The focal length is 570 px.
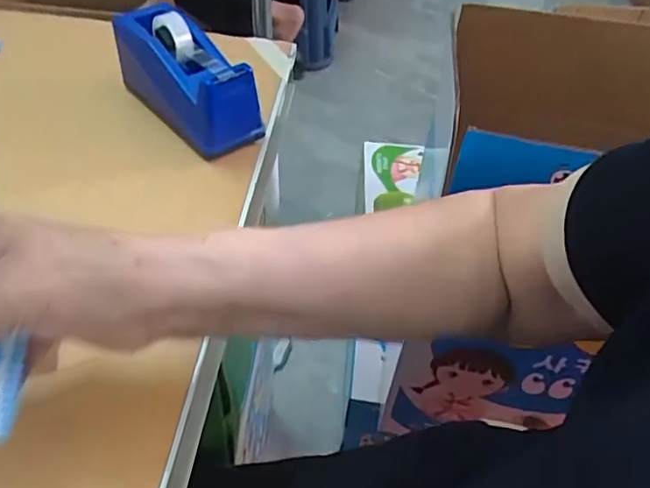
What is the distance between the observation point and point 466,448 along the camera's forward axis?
46.3 cm

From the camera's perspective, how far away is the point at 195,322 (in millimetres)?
278

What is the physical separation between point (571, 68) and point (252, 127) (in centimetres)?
35.1

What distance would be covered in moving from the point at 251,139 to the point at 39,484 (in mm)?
294

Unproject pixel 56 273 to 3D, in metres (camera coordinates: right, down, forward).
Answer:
(-0.116, 0.013, 0.243)

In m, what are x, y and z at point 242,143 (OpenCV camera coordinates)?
(-0.069, -0.084, 0.476)

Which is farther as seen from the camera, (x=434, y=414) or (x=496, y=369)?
(x=434, y=414)

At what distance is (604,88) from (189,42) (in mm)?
435

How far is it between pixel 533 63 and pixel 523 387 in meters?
0.342

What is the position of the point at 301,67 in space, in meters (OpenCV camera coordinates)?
(-0.073, -0.554, 1.785)

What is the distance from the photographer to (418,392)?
675 millimetres

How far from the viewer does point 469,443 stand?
18.38 inches

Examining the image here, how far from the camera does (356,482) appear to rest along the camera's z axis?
1.517ft

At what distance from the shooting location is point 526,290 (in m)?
0.356

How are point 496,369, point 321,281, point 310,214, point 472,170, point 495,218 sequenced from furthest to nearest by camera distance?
point 310,214 → point 496,369 → point 472,170 → point 495,218 → point 321,281

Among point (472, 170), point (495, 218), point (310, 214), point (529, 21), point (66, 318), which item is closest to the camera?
point (66, 318)

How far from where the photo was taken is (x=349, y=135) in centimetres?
151.3

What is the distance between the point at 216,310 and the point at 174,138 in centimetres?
25.4

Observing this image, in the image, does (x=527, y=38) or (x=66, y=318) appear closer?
(x=66, y=318)

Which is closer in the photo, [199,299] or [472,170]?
[199,299]

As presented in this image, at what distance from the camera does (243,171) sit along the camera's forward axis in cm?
48.1

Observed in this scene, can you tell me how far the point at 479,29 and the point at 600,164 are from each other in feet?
0.996

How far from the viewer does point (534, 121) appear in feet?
2.164
